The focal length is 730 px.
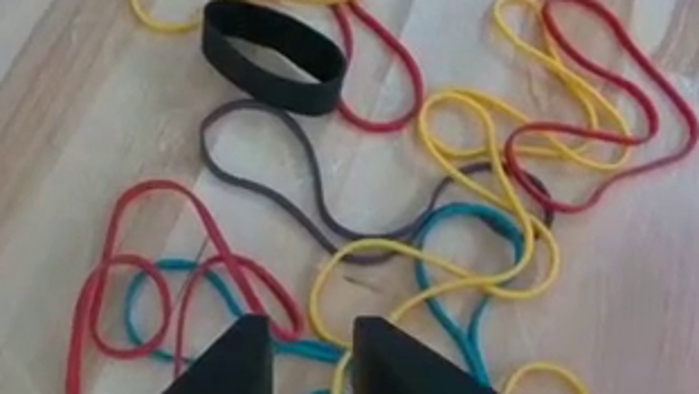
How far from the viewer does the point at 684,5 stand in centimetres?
33.4

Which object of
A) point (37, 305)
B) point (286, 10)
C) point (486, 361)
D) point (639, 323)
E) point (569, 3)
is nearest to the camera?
point (37, 305)

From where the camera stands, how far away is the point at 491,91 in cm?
28.6

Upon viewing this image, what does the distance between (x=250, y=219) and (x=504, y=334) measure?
0.291ft

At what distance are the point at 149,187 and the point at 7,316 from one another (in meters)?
0.059

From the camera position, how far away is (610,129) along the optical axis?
0.290 m

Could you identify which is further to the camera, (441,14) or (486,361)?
(441,14)

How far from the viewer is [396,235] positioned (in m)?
0.244

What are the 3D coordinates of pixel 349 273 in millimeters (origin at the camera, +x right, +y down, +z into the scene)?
(-1, 24, 235)

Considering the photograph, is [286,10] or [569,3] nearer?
[286,10]

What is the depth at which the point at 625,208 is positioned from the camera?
0.275 meters

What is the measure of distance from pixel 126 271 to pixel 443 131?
0.404ft

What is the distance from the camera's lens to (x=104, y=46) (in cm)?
25.4

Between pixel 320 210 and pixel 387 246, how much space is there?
0.025 meters

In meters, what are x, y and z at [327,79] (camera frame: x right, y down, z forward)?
(-0.009, -0.040, 0.258)

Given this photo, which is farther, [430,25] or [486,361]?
[430,25]

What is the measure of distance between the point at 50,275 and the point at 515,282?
148 millimetres

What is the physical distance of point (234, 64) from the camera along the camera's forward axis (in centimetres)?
25.1

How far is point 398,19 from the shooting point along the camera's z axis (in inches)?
11.50

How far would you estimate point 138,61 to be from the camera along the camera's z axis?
0.254 m

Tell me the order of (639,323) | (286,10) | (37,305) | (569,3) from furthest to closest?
(569,3) > (286,10) > (639,323) > (37,305)

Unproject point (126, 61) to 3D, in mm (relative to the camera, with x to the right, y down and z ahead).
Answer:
(-79, -47, 253)

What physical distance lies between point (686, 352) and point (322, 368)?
12.3 cm
